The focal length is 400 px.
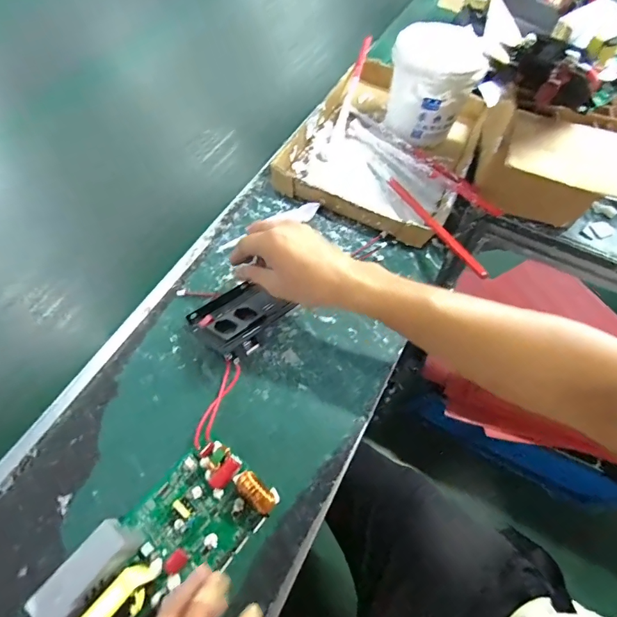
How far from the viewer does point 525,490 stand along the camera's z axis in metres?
0.972

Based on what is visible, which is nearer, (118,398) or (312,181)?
(118,398)

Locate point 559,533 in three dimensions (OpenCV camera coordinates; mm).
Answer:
(593, 531, 934)

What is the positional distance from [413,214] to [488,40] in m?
0.246

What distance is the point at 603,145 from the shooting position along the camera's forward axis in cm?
43.3

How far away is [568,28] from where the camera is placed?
1.472 ft

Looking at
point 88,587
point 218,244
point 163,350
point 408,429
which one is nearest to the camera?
point 88,587

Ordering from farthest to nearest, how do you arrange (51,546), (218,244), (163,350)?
(218,244) → (163,350) → (51,546)

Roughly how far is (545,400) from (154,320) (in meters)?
0.394

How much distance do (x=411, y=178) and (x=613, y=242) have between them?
10.97 inches

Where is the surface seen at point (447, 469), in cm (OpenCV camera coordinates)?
(38.0, 44.0, 108.1)

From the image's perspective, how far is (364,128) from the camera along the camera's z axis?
59.7 centimetres

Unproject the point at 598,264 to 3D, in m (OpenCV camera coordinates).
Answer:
(0.389, -0.059, 0.530)

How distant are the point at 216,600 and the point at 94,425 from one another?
0.734 ft

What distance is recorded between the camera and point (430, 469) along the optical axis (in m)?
1.115

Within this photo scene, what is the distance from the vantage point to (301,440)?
15.49 inches

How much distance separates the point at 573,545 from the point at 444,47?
3.542ft

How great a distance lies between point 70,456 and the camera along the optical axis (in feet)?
1.235

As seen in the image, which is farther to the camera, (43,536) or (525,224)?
(525,224)

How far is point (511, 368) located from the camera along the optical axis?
32.0cm

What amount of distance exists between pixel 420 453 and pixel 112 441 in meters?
0.938

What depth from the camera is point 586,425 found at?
1.052 ft

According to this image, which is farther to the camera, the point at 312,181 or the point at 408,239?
the point at 312,181
